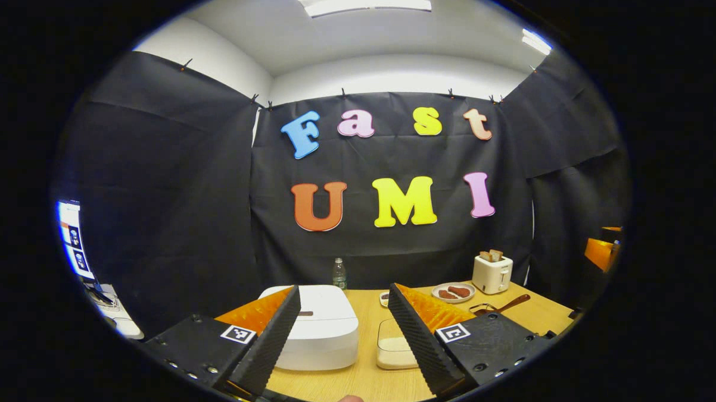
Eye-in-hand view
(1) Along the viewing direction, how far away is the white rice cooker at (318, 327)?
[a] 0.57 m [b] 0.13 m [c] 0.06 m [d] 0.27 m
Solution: [d]
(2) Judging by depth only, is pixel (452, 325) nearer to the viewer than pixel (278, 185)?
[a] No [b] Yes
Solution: [b]
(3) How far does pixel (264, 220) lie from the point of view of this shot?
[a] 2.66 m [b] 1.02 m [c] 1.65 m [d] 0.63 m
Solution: [b]
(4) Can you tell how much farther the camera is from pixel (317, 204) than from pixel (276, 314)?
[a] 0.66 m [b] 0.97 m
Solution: [b]
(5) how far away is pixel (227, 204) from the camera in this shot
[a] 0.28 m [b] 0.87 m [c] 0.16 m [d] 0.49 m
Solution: [b]
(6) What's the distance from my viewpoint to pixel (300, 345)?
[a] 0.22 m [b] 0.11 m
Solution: [a]
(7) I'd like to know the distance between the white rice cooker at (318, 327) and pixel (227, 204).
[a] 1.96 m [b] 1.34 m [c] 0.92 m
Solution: [c]
